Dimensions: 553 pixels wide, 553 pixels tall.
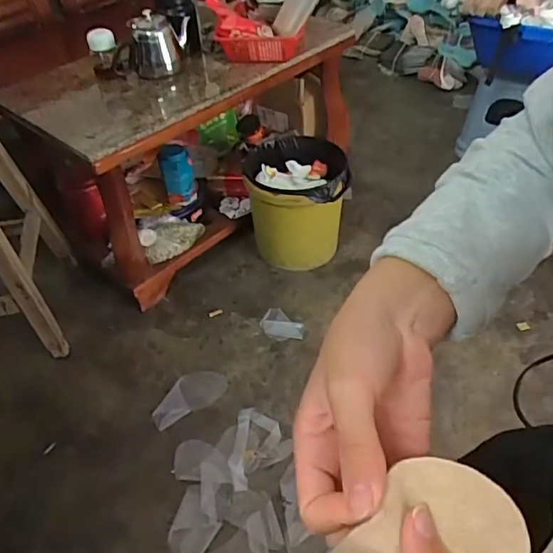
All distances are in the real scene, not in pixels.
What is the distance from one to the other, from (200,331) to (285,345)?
8.29 inches

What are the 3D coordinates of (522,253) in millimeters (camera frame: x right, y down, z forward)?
(145, -13, 304)

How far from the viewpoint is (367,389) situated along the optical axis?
0.793 feet

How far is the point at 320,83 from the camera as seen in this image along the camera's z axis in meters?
1.549

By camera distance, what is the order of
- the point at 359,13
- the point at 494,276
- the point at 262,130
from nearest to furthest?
the point at 494,276
the point at 262,130
the point at 359,13

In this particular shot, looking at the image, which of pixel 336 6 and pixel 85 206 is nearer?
pixel 85 206

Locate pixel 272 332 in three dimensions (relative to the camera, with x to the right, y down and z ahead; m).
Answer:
(-0.010, 0.135, 1.236)

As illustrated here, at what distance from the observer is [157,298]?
1.288 m

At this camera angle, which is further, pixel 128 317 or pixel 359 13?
pixel 359 13

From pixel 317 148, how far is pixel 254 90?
0.224 meters

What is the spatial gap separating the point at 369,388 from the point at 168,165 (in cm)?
118.3

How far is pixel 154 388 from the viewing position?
1.147 meters

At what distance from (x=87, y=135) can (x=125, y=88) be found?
251mm

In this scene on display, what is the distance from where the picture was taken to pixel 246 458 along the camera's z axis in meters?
1.005

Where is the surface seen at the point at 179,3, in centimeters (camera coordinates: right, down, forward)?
(-26.3, -73.9, 137.7)

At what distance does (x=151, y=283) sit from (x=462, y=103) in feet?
4.651

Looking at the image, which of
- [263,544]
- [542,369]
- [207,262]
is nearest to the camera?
[263,544]

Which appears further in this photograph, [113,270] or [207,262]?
[207,262]

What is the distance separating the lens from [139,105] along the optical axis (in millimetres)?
1289

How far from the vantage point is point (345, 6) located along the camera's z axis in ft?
7.741

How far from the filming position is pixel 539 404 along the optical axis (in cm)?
106.5

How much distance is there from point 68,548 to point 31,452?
0.713ft

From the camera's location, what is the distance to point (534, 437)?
0.416m
